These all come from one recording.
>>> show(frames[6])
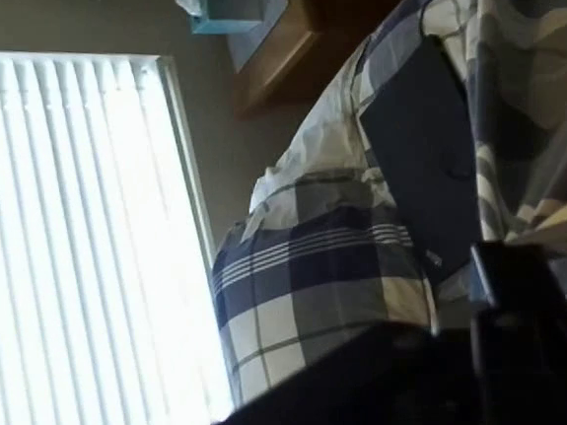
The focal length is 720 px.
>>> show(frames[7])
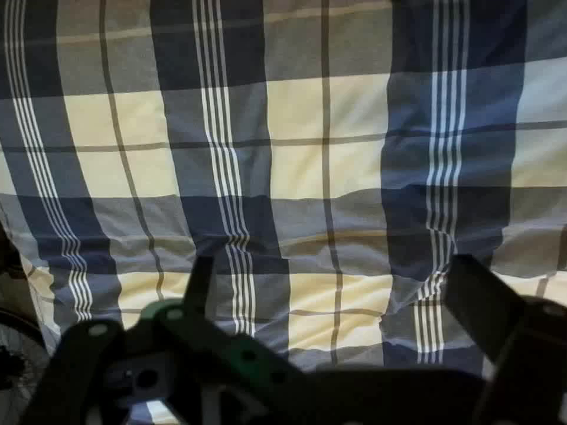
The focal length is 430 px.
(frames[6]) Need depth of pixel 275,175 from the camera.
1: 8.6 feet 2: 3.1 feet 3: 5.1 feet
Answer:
3
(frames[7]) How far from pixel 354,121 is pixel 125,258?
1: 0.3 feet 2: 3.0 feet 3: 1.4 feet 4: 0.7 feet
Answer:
3
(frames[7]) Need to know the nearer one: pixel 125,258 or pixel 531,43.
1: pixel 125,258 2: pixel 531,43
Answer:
2
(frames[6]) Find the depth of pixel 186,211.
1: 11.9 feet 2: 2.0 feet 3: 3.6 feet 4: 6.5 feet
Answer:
4
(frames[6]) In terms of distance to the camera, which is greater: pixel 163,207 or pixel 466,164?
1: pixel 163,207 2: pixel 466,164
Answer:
1
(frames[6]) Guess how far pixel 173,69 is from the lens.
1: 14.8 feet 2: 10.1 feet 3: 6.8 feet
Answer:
3
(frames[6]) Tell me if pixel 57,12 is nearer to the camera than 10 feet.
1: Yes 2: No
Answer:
1
